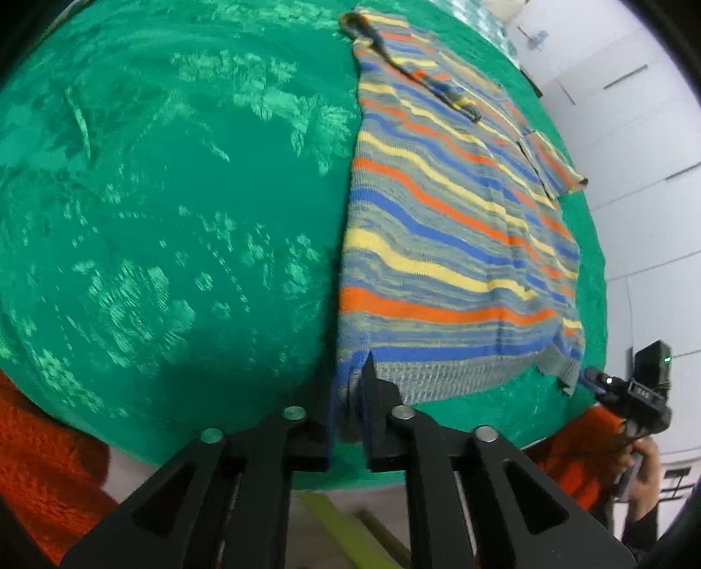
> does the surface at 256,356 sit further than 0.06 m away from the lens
Yes
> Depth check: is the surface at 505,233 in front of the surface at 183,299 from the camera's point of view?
No
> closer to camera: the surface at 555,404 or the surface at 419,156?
That would be the surface at 419,156.
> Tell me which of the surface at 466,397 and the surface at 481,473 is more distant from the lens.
The farther one is the surface at 466,397.
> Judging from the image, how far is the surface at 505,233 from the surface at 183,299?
0.226 m or so.
